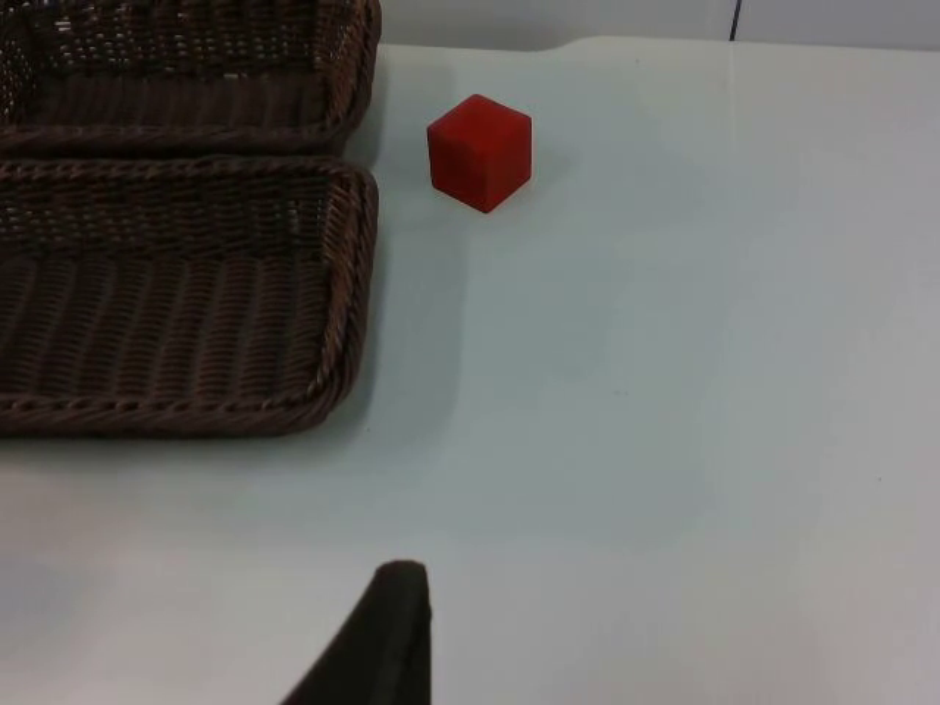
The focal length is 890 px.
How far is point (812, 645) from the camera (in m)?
0.397
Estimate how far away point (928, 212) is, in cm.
57.9
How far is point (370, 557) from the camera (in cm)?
43.3
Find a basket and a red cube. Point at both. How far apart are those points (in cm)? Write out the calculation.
Basket: at (184, 297), depth ≈ 53.4 cm
Red cube: at (481, 143), depth ≈ 56.3 cm
Gap in the image plane ≈ 20.3 cm
Depth gap = 56.3 - 53.4 = 2.9 cm
Total distance = sqrt(gap in the image plane^2 + depth gap^2) = sqrt(20.3^2 + 2.9^2) = 20.5 cm
